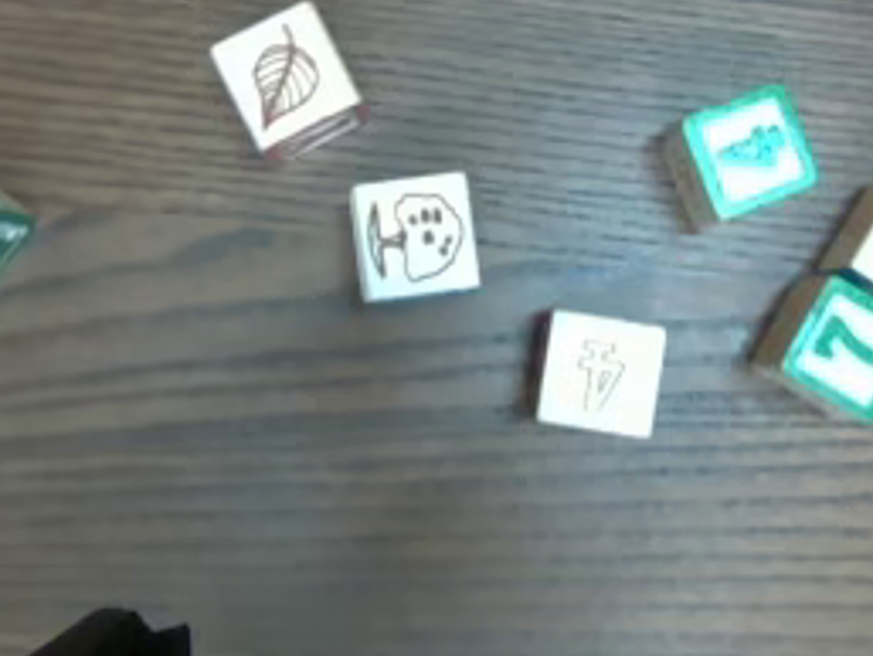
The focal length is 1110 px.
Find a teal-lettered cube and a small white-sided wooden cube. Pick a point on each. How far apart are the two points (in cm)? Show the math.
Teal-lettered cube: pixel (840, 344), depth ≈ 29.0 cm
Small white-sided wooden cube: pixel (599, 351), depth ≈ 28.8 cm
Difference across the image ≈ 6.4 cm
Depth difference = 29.0 − 28.8 = 0.2 cm
Distance = √(difference across the image² + depth difference²) = √(6.4² + 0.2²) = 6.4 cm
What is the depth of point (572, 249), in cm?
31.9
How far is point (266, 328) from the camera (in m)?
0.314
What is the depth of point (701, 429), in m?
0.318
